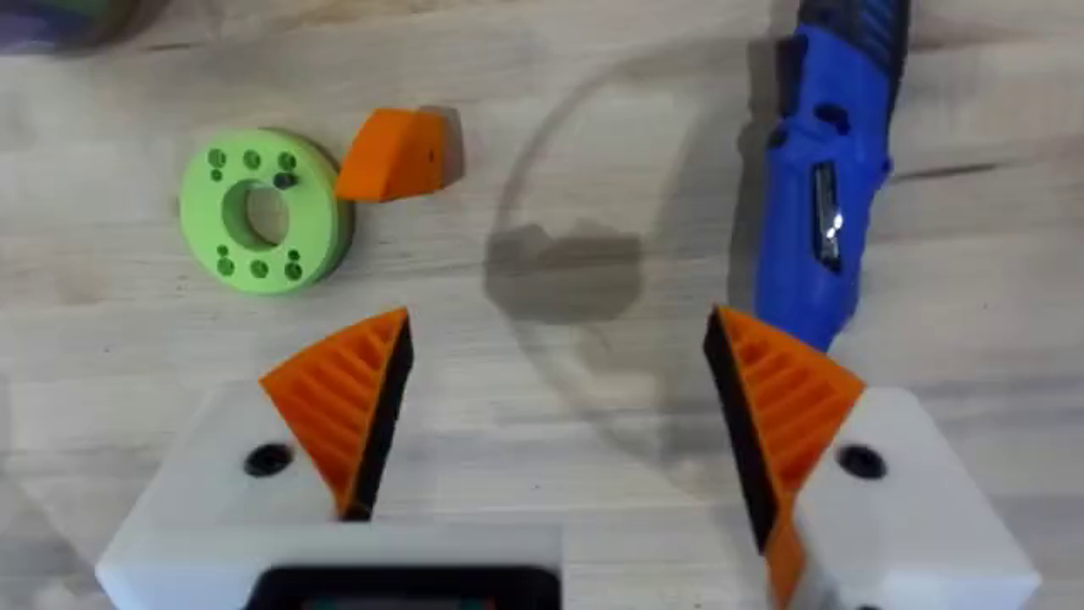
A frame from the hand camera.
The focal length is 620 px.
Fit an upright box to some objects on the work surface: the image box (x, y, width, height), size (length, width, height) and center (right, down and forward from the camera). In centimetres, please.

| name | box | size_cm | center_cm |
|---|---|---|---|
| orange plastic block | [335, 108, 110, 95] | [3.8, 2.4, 8.8] | [-6.5, -7.1, 28.8] |

